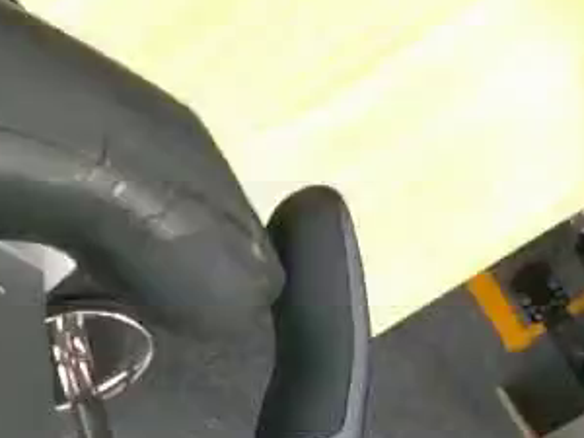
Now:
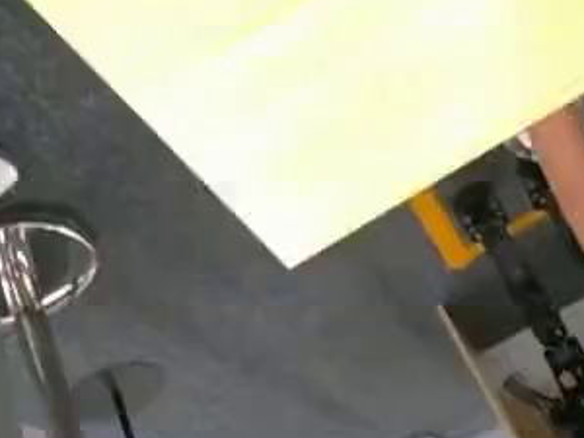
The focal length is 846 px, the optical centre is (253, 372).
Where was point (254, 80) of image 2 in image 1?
[318, 153]
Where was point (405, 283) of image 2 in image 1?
[464, 365]
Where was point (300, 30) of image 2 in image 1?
[366, 100]
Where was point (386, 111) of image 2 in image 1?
[454, 183]
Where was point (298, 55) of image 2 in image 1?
[363, 126]
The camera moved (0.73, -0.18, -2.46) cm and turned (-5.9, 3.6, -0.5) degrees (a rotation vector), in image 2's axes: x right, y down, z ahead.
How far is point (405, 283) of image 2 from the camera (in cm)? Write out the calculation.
Match in image 1: (464, 365)
Lens distortion: small
With the camera's turn undone = (464, 365) rotated by (5.9, -3.6, 0.5) degrees = (410, 280)
Disparity in x = 410 - 405 = 5 px, too small to triangulate
Depth by eye: about 220.0 cm
